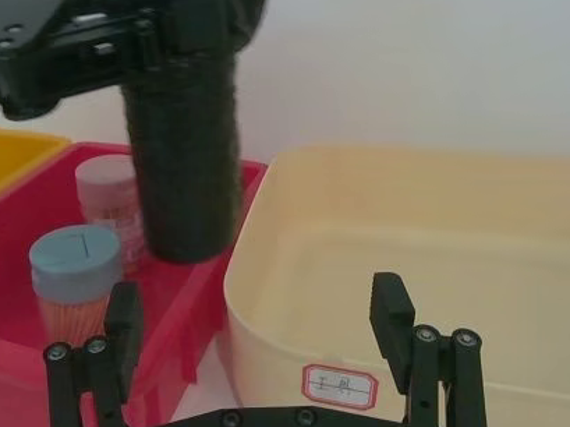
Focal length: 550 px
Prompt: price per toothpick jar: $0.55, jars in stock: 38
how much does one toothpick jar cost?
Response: $0.55

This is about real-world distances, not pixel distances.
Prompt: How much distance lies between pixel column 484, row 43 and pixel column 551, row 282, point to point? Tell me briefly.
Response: Roughly 7.5 in.

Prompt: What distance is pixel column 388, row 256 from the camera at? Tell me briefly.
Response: About 18.0 in from the camera.

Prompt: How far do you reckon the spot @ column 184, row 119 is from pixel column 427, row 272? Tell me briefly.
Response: The distance is about 12.0 in.

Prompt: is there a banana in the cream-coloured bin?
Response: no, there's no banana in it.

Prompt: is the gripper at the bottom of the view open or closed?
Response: it's open, with a wide gap between its two fingers.

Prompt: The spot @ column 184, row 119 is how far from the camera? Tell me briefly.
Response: Somewhere near 7.2 in.

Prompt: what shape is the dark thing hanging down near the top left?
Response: a cylinder

